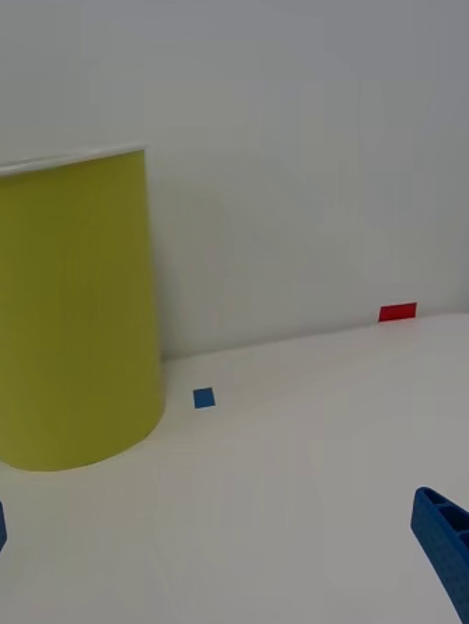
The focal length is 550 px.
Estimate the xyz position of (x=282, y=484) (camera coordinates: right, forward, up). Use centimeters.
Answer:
(3.3, 37.9, -12.1)

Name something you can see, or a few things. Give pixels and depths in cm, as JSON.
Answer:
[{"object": "light green bin", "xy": [44, 322], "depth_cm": 37.3}]

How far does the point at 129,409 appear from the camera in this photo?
0.43 meters

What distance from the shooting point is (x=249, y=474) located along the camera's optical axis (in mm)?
393

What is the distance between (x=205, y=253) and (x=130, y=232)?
7.13 inches

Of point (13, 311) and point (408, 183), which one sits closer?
point (13, 311)

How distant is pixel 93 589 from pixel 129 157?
0.28m

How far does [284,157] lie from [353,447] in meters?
0.29

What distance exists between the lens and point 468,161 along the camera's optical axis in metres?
0.59

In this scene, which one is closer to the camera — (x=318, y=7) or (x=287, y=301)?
(x=318, y=7)

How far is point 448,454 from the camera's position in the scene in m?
0.40

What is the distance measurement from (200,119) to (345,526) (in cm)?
38.4

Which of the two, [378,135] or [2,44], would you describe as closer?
[2,44]

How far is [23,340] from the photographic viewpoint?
37.5 centimetres

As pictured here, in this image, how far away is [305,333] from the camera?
2.063 ft

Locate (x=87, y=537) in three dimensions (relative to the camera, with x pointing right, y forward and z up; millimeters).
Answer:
(-96, 345, -148)

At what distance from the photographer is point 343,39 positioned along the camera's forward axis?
1.729 ft

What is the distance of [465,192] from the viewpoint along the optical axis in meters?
0.60
